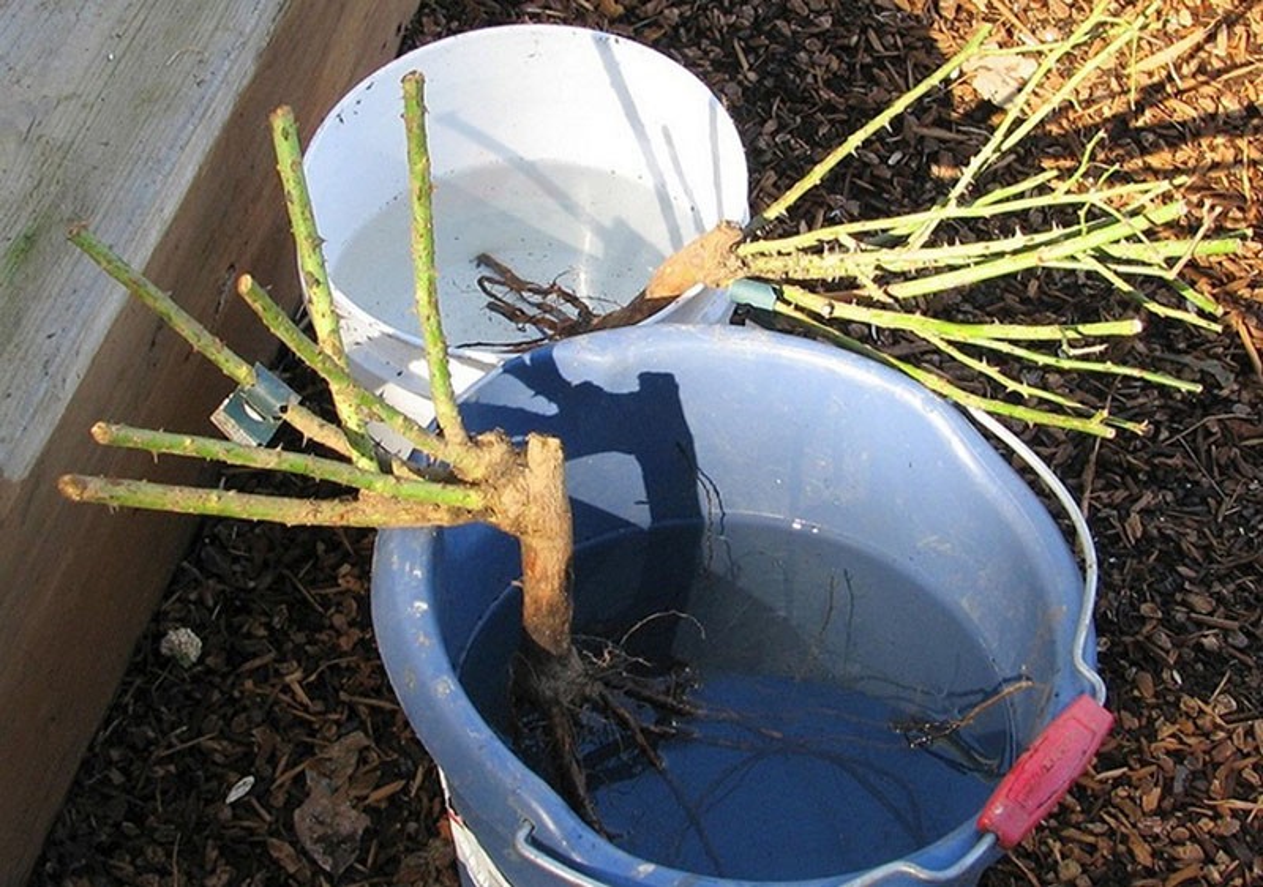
<question>Could you tell me whether the white bucket seen at <517, 190> would fit into a gap 0.19 meters wide? Return a boolean.</question>
<answer>False</answer>
<question>Let me know the length of the thorny stem seen at <256, 504>. Measure in meters. Just the number.</question>
<answer>0.20</answer>
<question>When you look at this picture and think about how far things are from the camera, which would you say is nearer, the white bucket seen at <517, 190> or the thorny stem seen at <256, 504>?</question>
<answer>thorny stem</answer>
<question>Please determine how far apart the thorny stem seen at <256, 504> and the white bucket seen at <517, 190> are. Measure in meters. Just the number.</question>
<answer>0.57</answer>
